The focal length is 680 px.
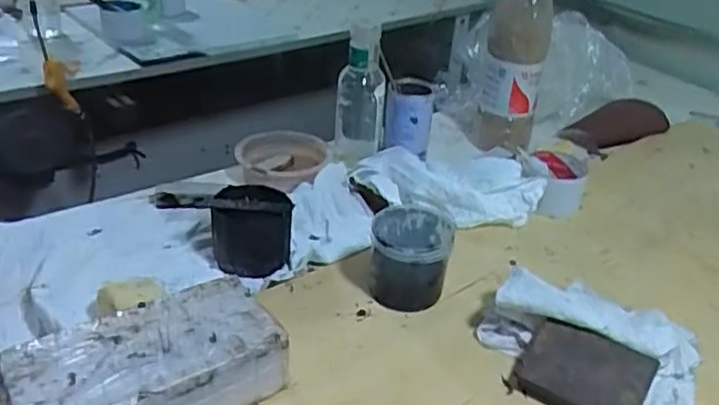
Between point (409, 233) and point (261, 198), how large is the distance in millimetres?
166

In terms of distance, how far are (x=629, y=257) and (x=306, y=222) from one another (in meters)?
0.389

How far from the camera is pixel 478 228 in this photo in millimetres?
824

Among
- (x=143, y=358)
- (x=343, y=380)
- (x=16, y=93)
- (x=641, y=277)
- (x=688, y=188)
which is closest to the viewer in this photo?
(x=143, y=358)

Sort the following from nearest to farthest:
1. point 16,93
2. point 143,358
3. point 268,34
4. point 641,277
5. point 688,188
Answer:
point 143,358
point 641,277
point 688,188
point 16,93
point 268,34

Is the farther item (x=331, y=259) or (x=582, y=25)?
(x=582, y=25)

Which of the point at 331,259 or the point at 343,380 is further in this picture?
the point at 331,259

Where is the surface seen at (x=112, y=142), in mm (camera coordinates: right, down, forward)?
(-557, -136, 1538)

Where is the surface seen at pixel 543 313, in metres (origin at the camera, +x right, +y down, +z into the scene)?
(0.167, 0.101, 0.620)

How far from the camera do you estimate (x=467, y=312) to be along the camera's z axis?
0.696 m

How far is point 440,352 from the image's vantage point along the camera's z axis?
2.105 feet

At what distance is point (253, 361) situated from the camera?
54.1 centimetres

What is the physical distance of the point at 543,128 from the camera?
113.8 centimetres

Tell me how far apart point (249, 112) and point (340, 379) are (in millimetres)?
1233

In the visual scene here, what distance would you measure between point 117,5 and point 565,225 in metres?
0.870

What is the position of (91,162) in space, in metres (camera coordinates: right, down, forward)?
(-0.637, -0.094, 1.622)

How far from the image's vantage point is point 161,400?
1.644 ft

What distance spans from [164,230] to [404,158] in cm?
33.4

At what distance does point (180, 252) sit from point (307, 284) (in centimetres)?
16.2

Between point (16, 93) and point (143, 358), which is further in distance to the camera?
point (16, 93)

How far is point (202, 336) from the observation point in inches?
21.45

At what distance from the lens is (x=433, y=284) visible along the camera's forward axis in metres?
0.695

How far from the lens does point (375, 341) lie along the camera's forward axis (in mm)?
658
